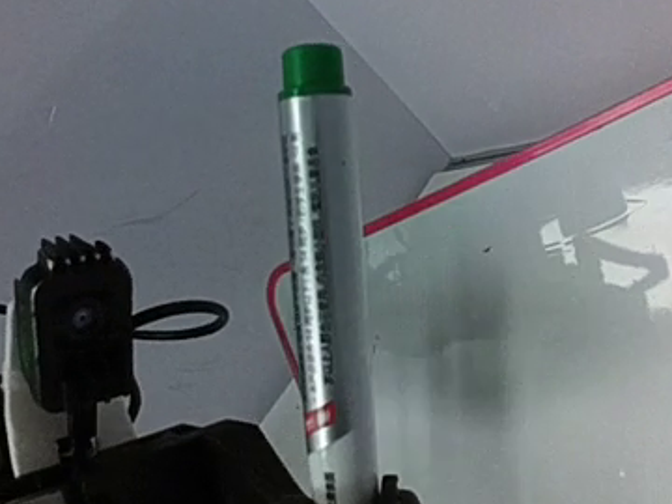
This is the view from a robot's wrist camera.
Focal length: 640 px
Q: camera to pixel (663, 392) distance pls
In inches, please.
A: Approx. 9.6 inches
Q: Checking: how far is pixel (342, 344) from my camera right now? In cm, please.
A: Approx. 8.8 centimetres
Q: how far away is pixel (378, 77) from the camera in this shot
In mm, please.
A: Approx. 941 millimetres
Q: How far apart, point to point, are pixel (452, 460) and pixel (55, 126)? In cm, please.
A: Approx. 61.4 centimetres
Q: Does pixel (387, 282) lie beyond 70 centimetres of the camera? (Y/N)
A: N
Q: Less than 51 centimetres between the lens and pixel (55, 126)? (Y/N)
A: N
